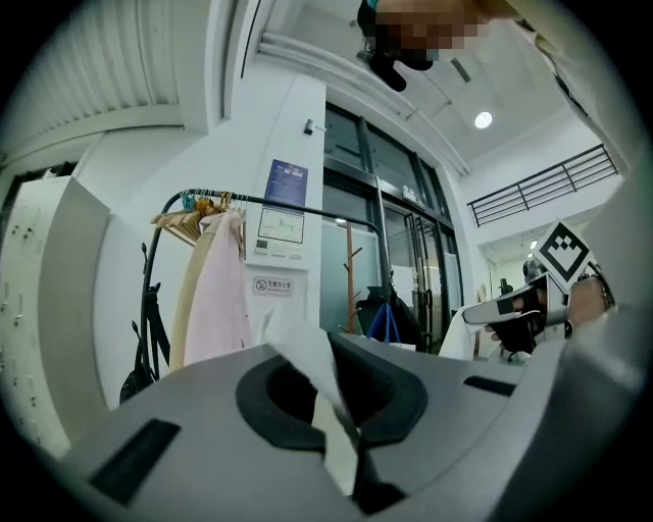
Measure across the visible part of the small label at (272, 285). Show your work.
True size ≈ 24.0 cm
Opposite edges: (254, 285), (292, 287)
Apparent size = sqrt((292 - 254)^2 + (287 - 285)^2) = 38 px
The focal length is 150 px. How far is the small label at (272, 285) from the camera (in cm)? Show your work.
Distance = focal length * true size / apparent size = 150 * 24.0 / 38 = 94.7 cm
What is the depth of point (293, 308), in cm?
97.3
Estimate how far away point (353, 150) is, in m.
2.312
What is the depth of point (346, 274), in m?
1.612
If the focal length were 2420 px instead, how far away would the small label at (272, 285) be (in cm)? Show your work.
Distance = focal length * true size / apparent size = 2420 * 24.0 / 38 = 1528.4 cm
